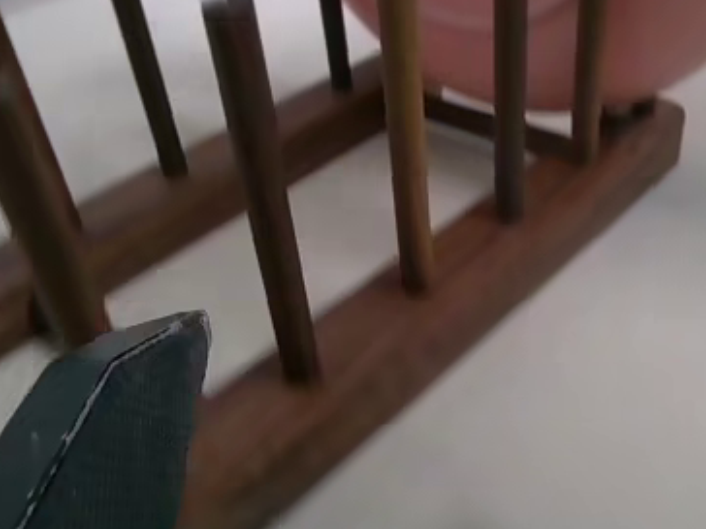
(1) How far is point (x=47, y=380) from me, looking through this camera (centimeters)? Roughly is fine. Answer in a sentence.
Solution: The camera sees point (x=47, y=380) at a depth of 8 cm.
(2) I wonder if point (x=485, y=280) is further away from the camera than point (x=220, y=467).
Solution: yes
(3) i need the depth for point (x=557, y=152)
I need it in centimeters. Roughly is fine. Answer in a sentence.
Solution: The range from the camera to point (x=557, y=152) is 22 cm.
(4) Depth reading at point (x=181, y=229) (centimeters)? Roughly is fine. Answer in a sentence.
Solution: The z-distance from the camera to point (x=181, y=229) is 23 cm.
(5) What's the z-distance of point (x=28, y=297) from the camera (centimeters)? Roughly is fine. Answer in a sentence.
Solution: From the viewpoint of this photo, point (x=28, y=297) is 20 cm away.
